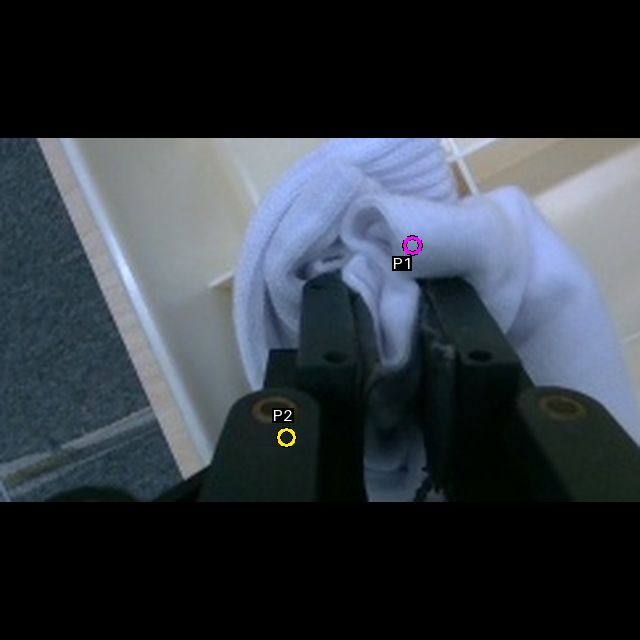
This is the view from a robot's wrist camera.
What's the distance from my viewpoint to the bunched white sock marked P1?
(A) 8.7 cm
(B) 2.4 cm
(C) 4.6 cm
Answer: A
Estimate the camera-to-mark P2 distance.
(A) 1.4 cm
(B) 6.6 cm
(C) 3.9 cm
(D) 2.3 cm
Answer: B
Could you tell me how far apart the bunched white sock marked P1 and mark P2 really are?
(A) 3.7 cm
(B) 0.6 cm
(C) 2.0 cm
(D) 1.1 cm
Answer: A
